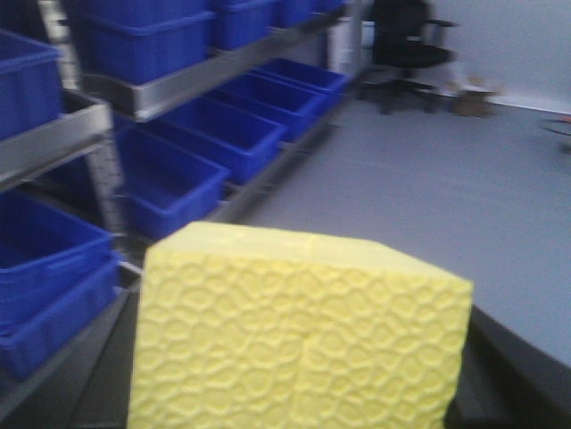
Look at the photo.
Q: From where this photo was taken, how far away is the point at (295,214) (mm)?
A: 2116 millimeters.
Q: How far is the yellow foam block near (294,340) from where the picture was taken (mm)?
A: 83 millimeters.
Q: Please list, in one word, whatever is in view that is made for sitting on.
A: Chair
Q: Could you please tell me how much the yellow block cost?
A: Can't tell from the photo
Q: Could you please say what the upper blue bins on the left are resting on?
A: On metal shelving
